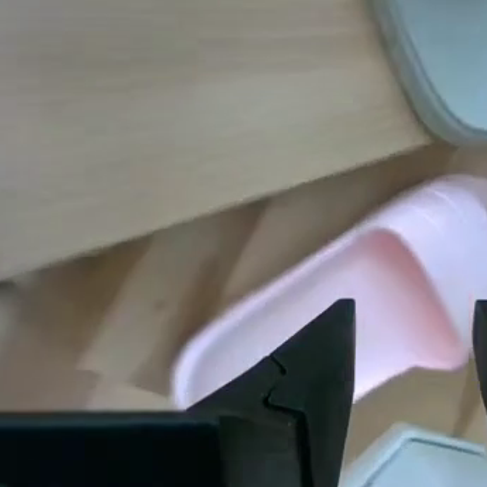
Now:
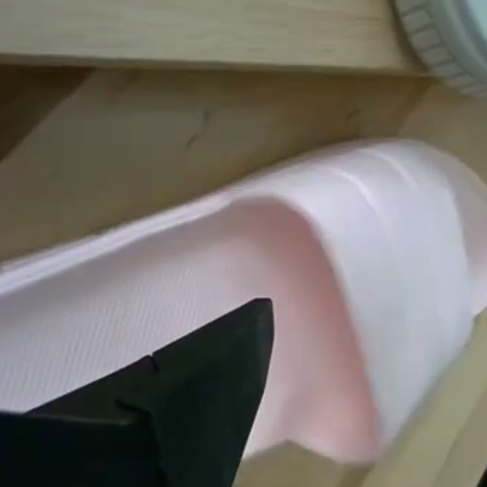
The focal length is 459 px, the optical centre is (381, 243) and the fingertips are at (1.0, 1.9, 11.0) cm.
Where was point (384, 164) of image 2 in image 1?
[435, 195]
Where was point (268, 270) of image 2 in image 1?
[384, 271]
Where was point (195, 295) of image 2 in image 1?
[348, 291]
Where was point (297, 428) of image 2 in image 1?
[418, 357]
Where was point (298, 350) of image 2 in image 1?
[409, 316]
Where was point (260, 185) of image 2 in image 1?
[370, 223]
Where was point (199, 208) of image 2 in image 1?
[341, 243]
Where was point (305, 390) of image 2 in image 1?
[418, 336]
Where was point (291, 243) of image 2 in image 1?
[393, 253]
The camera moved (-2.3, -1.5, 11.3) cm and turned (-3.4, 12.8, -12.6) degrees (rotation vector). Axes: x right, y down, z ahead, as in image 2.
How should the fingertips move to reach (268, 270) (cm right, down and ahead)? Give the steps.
In image 1: (384, 271)
Lens distortion: small
Without the rotation = (384, 271) rotated by (3.4, -12.8, 12.6) degrees = (277, 233)
Parallax in y = 233 − 270 = -37 px
Pixels from centre = 233 − 243 = -10 px
Depth = (focal length × move down − pixels from centre × move ahead) / parallax = (459 × (-1.5) − (-10) × 11.3) / (-37) = (-688.5 − (-113)) / (-37) = -575.5 / (-37) = 15.6 cm
Right of the camera = (x − centre x) × depth / focal length = (268 − 381) × 15.6 / 459 = -3.8 cm
Down from the camera = (y − centre y) × depth / focal length = (270 − 243) × 15.6 / 459 = 0.9 cm
From the fingertips = (right, down, depth) − fingertips = (-3.8, 0.9, 15.6) − (1.0, 1.9, 11.0) = (-4.8, -1.0, 4.6) cm
Would closing now pinch that exact spot? no
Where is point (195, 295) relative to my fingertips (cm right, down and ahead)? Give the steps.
In image 1: (348, 291)
Lens distortion: small
Without the rotation = (348, 291) rotated by (3.4, -12.8, 12.6) degrees = (235, 245)
Parallax in y = 245 − 295 = -50 px
Pixels from centre = 245 − 243 = 2 px
Depth = (focal length × move down − pixels from centre × move ahead) / parallax = (459 × (-1.5) − 2 × 11.3) / (-50) = (-688.5 − 22.6) / (-50) = -711.1 / (-50) = 14.2 cm
Right of the camera = (x − centre x) × depth / focal length = (195 − 381) × 14.2 / 459 = -5.8 cm
Down from the camera = (y − centre y) × depth / focal length = (295 − 243) × 14.2 / 459 = 1.6 cm
From the fingertips = (right, down, depth) − fingertips = (-5.8, 1.6, 14.2) − (1.0, 1.9, 11.0) = (-6.8, -0.3, 3.2) cm
Would closing now pinch that exact spot? no
